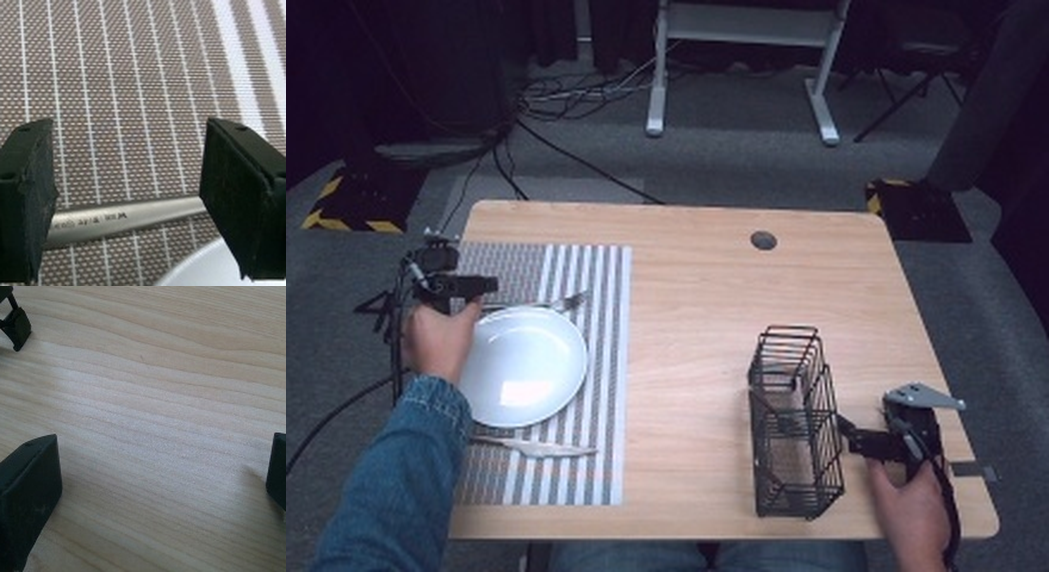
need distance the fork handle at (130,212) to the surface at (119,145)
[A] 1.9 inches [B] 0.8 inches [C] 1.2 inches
C
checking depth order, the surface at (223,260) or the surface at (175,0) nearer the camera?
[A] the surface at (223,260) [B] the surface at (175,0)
A
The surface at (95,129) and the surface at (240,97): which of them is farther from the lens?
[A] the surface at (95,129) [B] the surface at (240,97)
B
